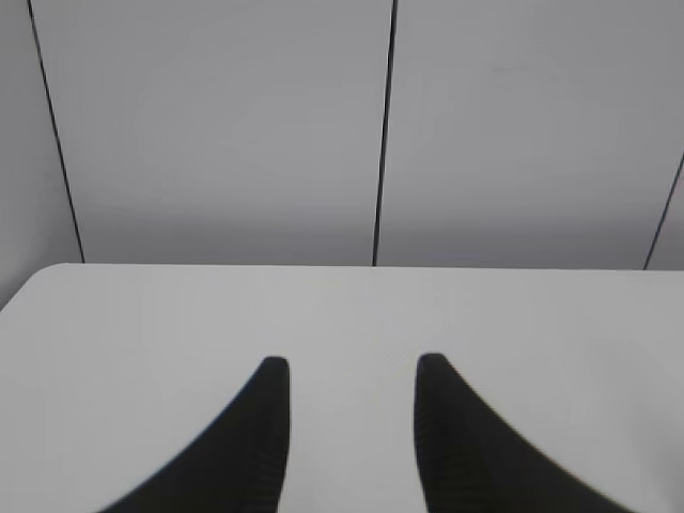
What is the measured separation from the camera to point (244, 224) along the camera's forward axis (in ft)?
1.82

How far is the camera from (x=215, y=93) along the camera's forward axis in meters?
0.48

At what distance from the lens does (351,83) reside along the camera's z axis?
18.96 inches

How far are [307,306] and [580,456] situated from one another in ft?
0.78

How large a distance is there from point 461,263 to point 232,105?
0.978 feet

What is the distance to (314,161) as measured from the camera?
520mm

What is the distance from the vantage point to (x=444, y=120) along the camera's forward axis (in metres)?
0.50

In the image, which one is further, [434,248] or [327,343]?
[434,248]

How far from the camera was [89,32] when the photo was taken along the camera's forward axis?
447 millimetres

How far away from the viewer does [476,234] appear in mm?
572

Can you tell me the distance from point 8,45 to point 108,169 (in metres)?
0.13

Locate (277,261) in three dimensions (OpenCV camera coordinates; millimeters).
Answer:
(-76, 22, 581)

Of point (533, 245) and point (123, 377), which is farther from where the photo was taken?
point (533, 245)

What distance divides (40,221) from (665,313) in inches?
23.16

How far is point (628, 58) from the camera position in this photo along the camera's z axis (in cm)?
48.6

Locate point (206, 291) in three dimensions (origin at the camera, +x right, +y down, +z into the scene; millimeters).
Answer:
(-127, 45, 481)
